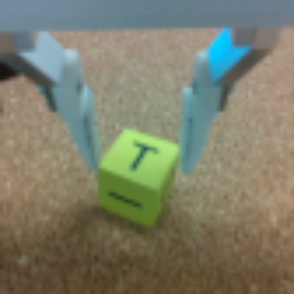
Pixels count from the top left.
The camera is 6.9 inches above the table.
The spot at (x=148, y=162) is 1.4 inches above the table.
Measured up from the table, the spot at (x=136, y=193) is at 1.0 inches.
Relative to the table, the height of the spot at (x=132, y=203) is 0.7 inches.
